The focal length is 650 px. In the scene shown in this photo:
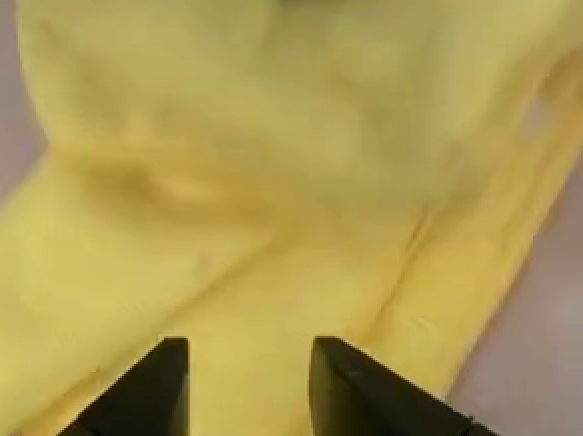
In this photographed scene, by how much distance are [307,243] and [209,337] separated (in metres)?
0.034

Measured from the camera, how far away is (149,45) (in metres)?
0.151

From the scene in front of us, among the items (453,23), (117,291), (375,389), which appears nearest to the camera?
(375,389)

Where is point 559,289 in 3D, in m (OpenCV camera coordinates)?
(0.059, 0.016, 0.155)

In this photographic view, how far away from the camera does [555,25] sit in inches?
5.50

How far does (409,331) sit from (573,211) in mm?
46

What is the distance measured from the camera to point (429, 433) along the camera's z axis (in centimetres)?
7.1

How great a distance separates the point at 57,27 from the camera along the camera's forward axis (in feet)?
0.505

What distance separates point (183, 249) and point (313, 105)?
0.161ft

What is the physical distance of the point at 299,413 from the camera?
6.03 inches

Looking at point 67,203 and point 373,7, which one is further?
point 67,203

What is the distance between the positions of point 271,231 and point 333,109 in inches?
1.33

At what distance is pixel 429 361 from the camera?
5.93 inches

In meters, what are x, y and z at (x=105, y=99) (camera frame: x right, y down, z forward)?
(-0.046, -0.029, 0.157)

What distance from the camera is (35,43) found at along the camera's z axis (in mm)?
157

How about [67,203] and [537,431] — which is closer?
[537,431]

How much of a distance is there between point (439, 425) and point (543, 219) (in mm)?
95

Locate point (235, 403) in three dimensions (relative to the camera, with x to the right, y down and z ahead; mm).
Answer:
(-14, 45, 155)

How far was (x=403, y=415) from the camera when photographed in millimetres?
75

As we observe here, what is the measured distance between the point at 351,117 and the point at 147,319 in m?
0.071

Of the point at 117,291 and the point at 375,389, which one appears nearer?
the point at 375,389

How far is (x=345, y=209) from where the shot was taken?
150mm

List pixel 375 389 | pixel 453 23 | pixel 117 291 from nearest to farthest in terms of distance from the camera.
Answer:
pixel 375 389 → pixel 453 23 → pixel 117 291
